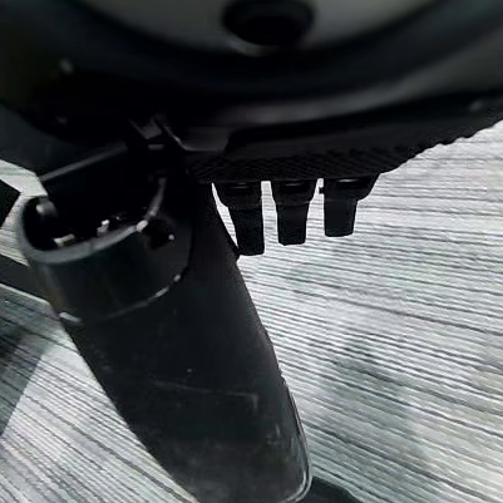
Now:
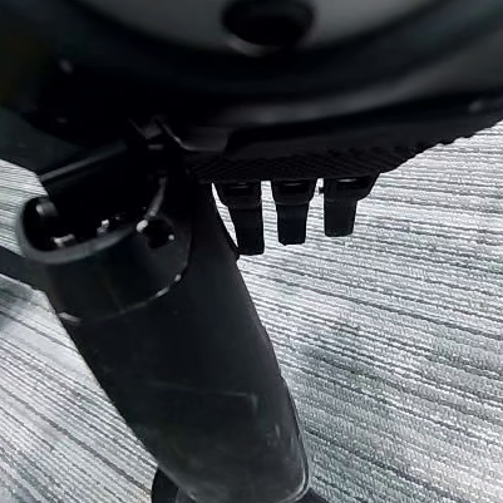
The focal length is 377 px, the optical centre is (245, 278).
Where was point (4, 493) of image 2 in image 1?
out of view
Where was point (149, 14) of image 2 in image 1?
on the gripper
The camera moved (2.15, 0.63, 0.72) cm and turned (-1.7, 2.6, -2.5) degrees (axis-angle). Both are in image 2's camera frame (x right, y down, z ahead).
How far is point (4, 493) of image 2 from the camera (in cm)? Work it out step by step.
Same point in image 1: out of view, so can't triangulate
Depth by eye ≈ 42.1 cm
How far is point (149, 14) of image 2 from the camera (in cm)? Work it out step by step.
Same point in image 1: it moves with the camera, so can't triangulate
Depth by eye ≈ 4.1 cm
